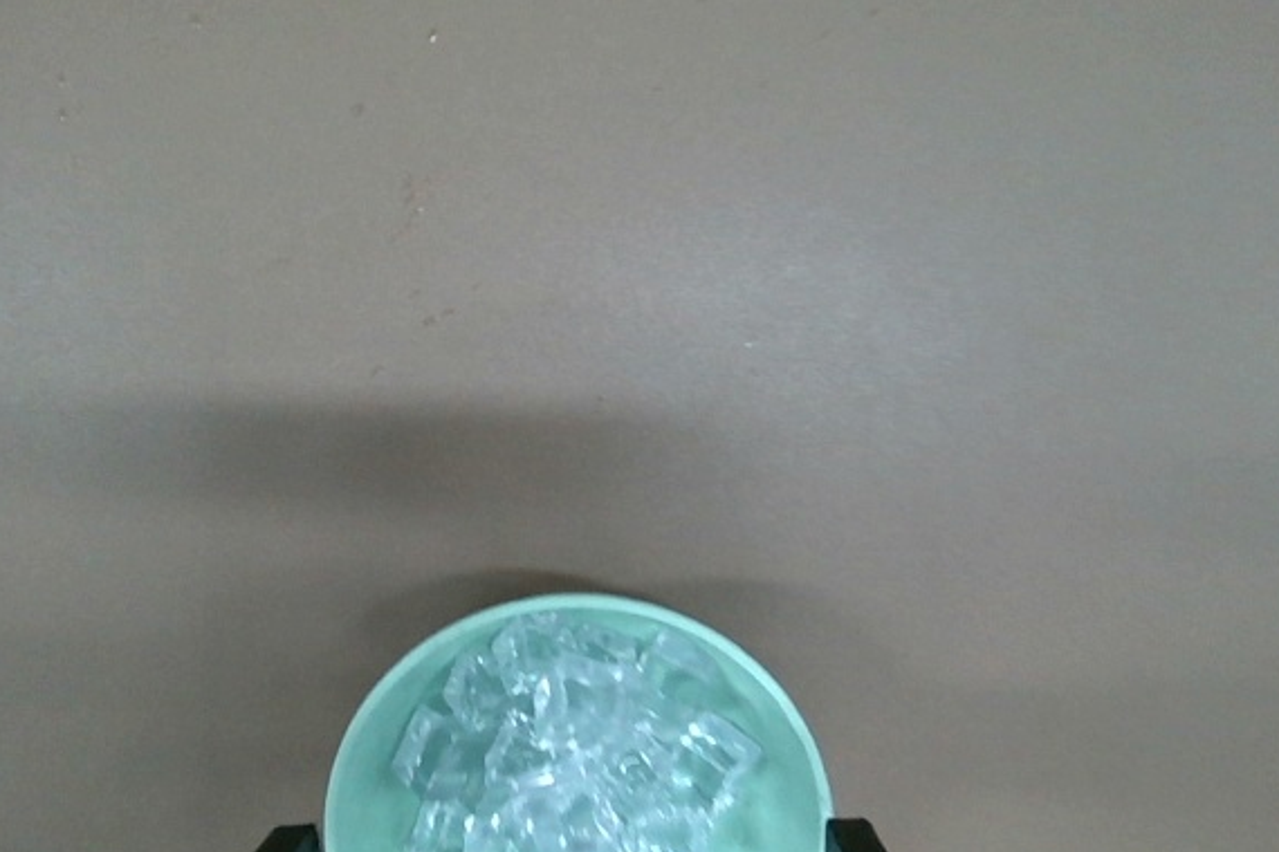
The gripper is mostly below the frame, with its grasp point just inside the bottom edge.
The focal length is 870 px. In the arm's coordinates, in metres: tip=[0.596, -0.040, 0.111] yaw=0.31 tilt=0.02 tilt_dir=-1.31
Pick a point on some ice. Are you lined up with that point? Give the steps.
Ice: pixel (577, 772)
Spot straight below the gripper: (590, 689)
Offset right in the picture: about -0.005 m
Offset up in the picture: about -0.025 m
Picture right, in the arm's axes = (cos(yaw), sin(yaw)) = (cos(0.31), sin(0.31)) = (0.952, 0.305)
Picture up, in the arm's axes = (-sin(yaw), cos(yaw)) = (-0.305, 0.952)
Move = offset right * picture right + offset up * picture up = -0.005 * (0.952, 0.305) + (-0.025) * (-0.305, 0.952) = (0.003, -0.025) m
New position = tip + move = (0.596, -0.040) + (0.003, -0.025) = (0.599, -0.065) m
Distance to move = sqrt(0.003^2 + (-0.025)^2) = 0.025 m
Lined up (within 0.02 m)? 0.025 >= 0.02, so no
